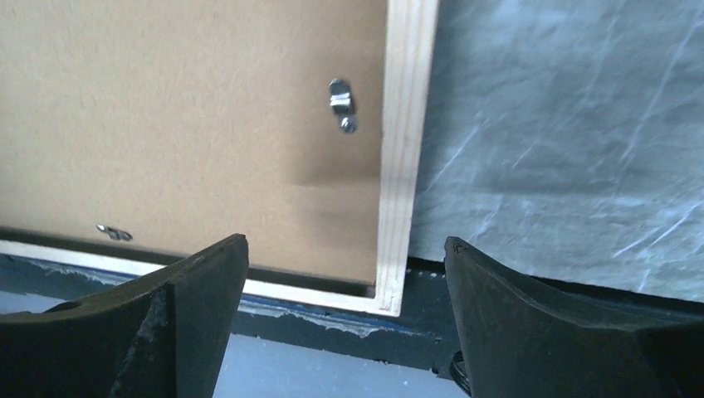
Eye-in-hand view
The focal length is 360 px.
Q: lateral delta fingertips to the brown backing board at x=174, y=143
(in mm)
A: left: 82 mm
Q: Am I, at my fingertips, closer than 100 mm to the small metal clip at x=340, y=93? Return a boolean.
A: true
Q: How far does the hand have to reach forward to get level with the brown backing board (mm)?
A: 48 mm
